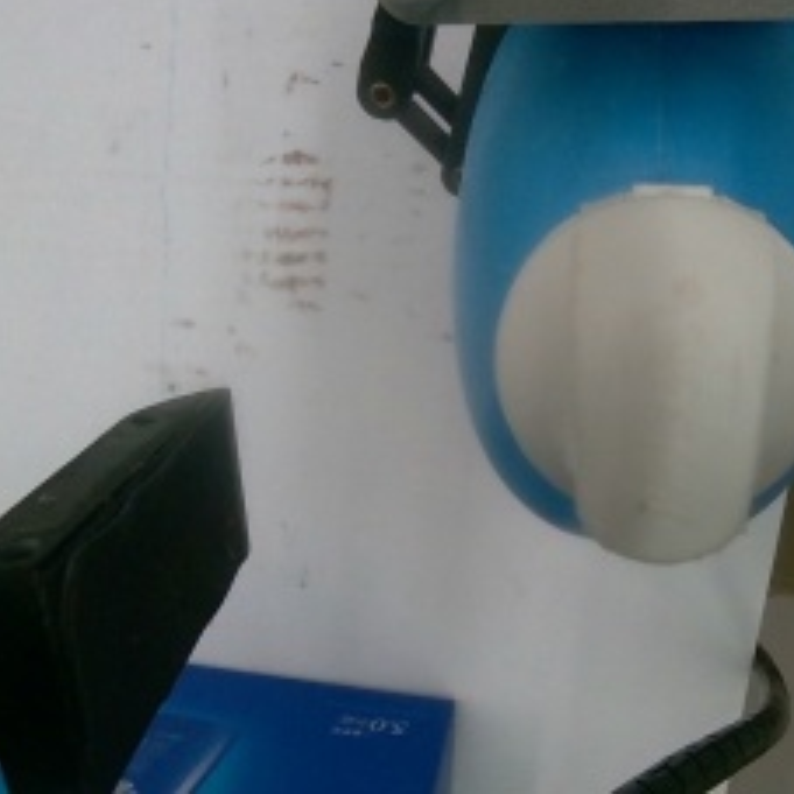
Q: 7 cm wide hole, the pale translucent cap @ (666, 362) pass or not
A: yes
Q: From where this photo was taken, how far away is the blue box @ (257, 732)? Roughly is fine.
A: Somewhere near 0.35 m.
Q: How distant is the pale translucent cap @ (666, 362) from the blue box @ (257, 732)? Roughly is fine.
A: Roughly 0.34 m in a straight line.
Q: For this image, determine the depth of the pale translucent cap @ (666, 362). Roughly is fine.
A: Estimated at 0.07 m.
